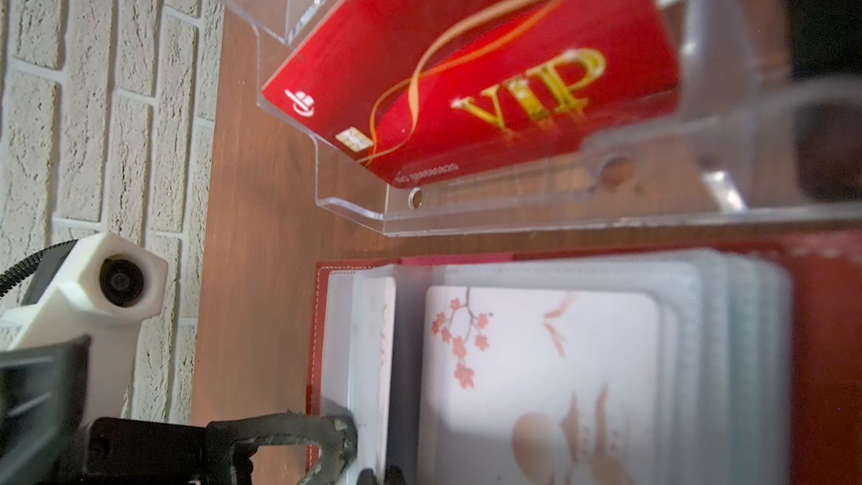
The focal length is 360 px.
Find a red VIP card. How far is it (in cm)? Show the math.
Location: (451, 76)
Endpoints: (270, 80), (678, 80)
Size in pixels = 678 - 270 = 408 px
Real size ~ 8.5 cm
Distance from the camera = focal length * real size / size in pixels = 360 * 8.5 / 408 = 7.5 cm
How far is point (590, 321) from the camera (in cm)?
6.3
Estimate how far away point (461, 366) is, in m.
0.086
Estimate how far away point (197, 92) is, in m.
0.502
